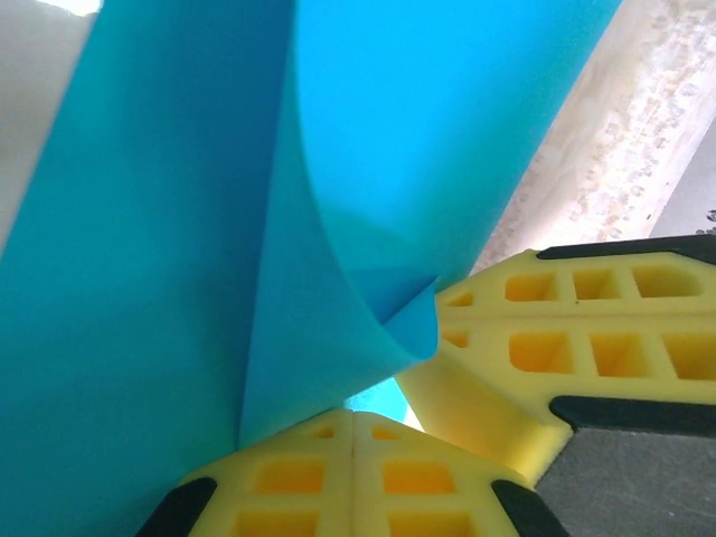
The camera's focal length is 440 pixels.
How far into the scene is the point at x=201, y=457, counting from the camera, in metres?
approx. 0.071 metres
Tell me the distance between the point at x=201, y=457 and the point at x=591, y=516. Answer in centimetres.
approx. 6.0 centimetres
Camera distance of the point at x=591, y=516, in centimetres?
approx. 6.4 centimetres
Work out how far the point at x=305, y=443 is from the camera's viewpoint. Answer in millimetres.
approx. 75 millimetres
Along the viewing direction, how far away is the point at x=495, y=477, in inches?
approx. 2.5 inches
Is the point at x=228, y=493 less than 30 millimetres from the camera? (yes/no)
no
